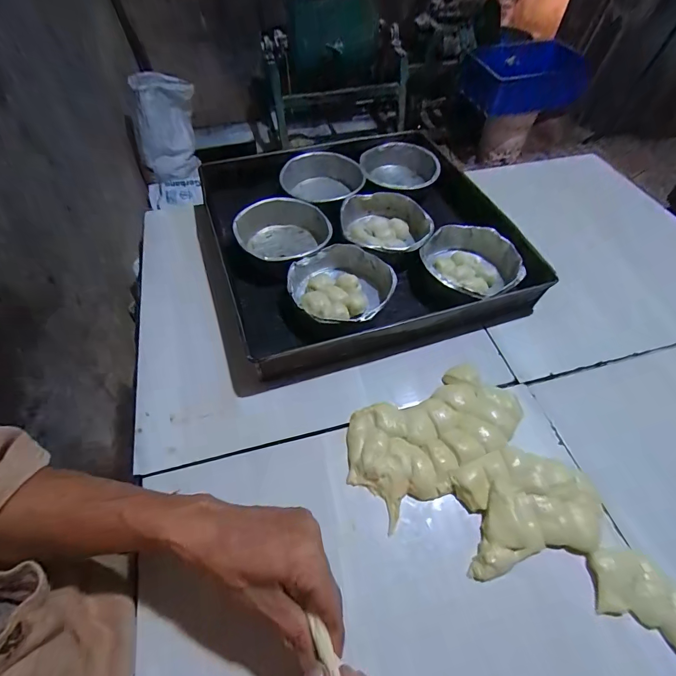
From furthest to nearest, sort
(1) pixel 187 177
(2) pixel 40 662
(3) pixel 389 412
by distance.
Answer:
(1) pixel 187 177 > (3) pixel 389 412 > (2) pixel 40 662

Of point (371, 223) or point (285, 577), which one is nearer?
point (285, 577)

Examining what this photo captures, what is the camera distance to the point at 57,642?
252 mm

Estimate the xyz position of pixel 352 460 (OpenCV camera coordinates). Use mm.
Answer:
(17, 142, 416)

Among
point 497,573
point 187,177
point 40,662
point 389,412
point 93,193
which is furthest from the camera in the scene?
point 187,177

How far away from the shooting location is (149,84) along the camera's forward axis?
161.4cm

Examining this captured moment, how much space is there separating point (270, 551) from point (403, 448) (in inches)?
8.29

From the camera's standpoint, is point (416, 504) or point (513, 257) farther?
point (513, 257)

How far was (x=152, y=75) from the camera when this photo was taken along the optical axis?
156.6cm

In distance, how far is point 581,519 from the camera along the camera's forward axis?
38.4 centimetres

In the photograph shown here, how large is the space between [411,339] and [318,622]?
1.143 ft

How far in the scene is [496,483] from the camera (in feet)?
1.296

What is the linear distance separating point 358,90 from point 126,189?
1.876m

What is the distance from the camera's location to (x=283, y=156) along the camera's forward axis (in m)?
0.702

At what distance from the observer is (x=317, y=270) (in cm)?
58.9

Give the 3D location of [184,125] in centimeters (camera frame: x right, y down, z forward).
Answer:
(-78.3, -108.8, 183.1)

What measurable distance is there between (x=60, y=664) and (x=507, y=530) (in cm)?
39.1

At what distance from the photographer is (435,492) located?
40.2 cm

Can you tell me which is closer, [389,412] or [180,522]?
[180,522]

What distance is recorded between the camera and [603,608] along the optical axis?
0.346 meters

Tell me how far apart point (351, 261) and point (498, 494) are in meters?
0.390

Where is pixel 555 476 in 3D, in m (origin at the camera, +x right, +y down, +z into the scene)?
(0.246, 0.156, 0.405)

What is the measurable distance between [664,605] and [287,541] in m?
0.371
